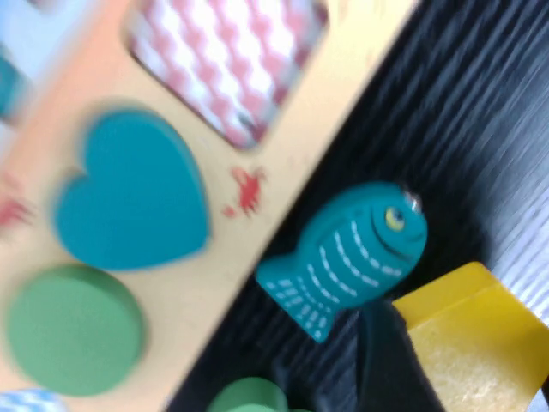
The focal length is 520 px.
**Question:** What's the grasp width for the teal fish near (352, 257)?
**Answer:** Close to 2.6 centimetres.

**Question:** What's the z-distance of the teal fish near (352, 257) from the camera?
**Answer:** Maybe 12.8 centimetres.

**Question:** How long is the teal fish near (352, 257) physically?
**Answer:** 4.3 centimetres or so.

